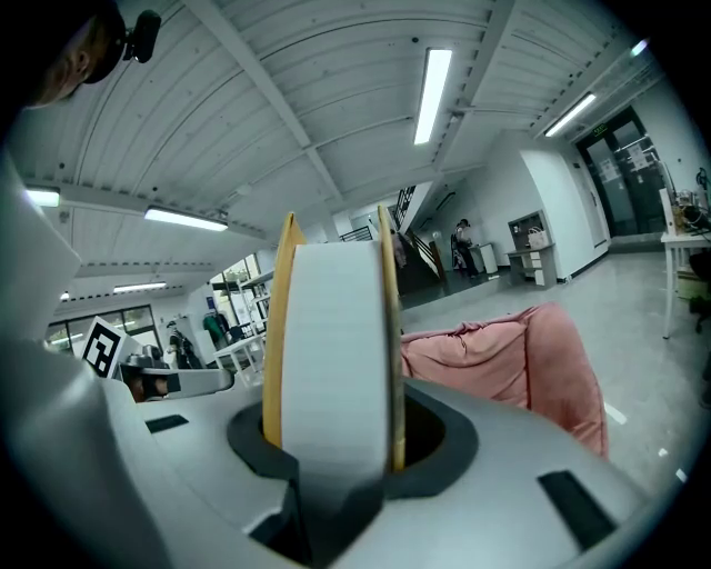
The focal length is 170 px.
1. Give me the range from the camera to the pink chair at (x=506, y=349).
approximately 0.4 meters
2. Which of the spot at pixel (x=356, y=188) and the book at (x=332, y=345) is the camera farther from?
the spot at pixel (x=356, y=188)
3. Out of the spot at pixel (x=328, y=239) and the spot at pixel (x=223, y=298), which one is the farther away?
the spot at pixel (x=223, y=298)
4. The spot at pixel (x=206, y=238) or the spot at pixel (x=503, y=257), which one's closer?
the spot at pixel (x=206, y=238)
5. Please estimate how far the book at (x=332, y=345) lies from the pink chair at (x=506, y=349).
approximately 0.5 meters
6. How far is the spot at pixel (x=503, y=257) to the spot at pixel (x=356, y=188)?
approximately 3.6 meters
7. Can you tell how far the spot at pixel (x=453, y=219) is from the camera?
approximately 4.4 meters
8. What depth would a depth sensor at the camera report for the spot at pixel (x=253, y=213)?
approximately 2.5 meters
